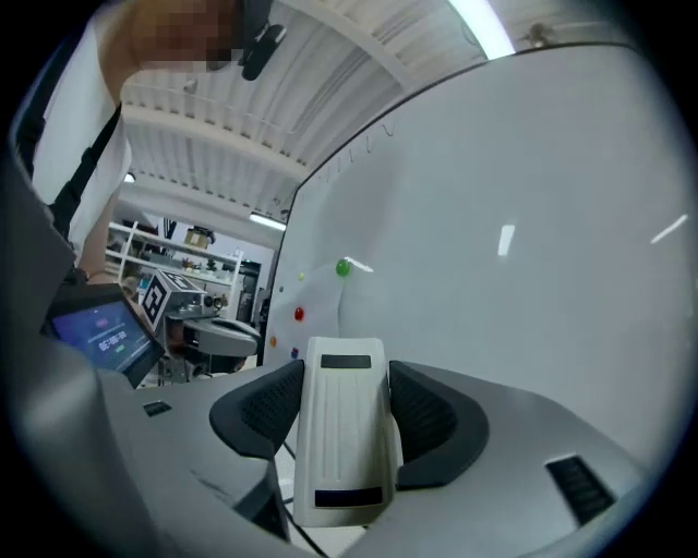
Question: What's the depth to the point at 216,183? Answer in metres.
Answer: 2.196 metres.

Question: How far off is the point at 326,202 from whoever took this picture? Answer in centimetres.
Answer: 41.7 centimetres.

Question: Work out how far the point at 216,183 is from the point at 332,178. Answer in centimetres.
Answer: 314.5 centimetres.

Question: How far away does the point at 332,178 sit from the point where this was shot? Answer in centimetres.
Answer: 43.7 centimetres.

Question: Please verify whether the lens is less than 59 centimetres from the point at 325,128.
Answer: No.

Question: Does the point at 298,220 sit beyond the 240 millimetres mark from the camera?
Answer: Yes.

